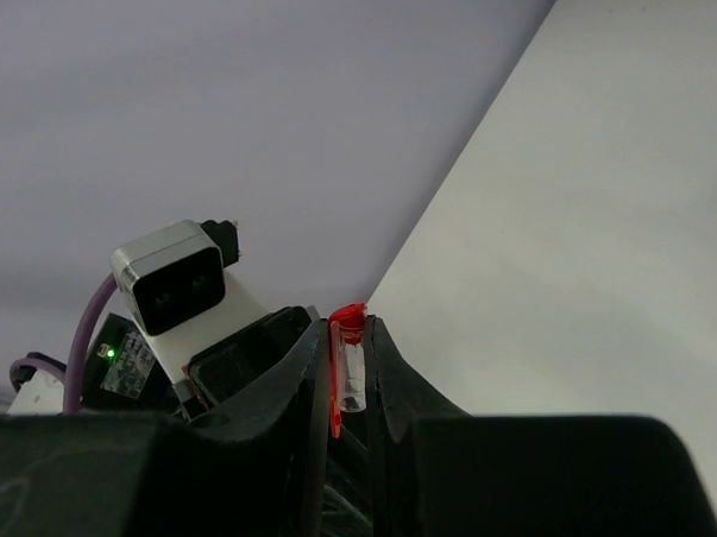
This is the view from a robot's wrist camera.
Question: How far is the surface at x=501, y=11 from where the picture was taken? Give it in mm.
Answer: 661 mm

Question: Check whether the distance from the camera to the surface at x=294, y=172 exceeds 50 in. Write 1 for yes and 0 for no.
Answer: 0

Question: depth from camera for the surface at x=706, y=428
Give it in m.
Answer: 0.291 m

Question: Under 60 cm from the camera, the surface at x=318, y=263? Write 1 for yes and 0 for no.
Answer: 0

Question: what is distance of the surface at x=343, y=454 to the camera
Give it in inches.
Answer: 8.2 in

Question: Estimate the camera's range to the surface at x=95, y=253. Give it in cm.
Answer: 65.4 cm

